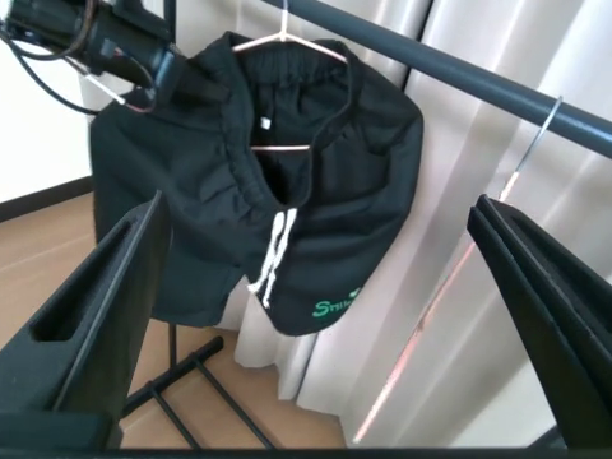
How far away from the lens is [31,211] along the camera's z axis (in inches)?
68.19

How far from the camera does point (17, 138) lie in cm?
157.2

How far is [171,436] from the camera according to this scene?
3.958 feet

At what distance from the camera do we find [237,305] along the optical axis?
1.29 m

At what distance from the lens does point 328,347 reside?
1.14 meters

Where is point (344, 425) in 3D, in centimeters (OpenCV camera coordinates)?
(12.1, 61.5, 128.8)

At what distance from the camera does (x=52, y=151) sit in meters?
1.73

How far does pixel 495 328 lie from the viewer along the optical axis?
74.1 cm

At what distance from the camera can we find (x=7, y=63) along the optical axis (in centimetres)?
140.6

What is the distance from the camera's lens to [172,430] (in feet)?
4.01

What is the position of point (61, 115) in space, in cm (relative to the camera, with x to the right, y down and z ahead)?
(-102.4, -47.8, 167.3)
